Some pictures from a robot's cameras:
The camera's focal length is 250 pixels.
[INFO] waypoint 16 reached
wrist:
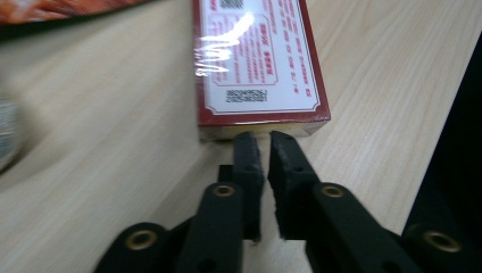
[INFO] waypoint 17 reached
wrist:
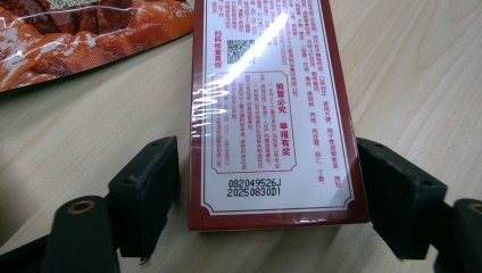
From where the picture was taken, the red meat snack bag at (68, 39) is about 11.6 centimetres away.
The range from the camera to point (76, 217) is 5.7 centimetres.
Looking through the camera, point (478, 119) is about 11.9 centimetres away.
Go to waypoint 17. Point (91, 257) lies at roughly 4.7 centimetres from the camera.
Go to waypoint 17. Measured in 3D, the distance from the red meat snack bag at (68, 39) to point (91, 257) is 11.1 centimetres.
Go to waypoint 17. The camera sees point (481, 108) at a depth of 12.0 centimetres.
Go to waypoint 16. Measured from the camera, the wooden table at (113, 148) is 11.9 centimetres away.
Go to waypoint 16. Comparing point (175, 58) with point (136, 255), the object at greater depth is point (175, 58).
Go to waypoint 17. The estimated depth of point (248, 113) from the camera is 9.0 centimetres.
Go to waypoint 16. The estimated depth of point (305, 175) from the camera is 7.4 centimetres.
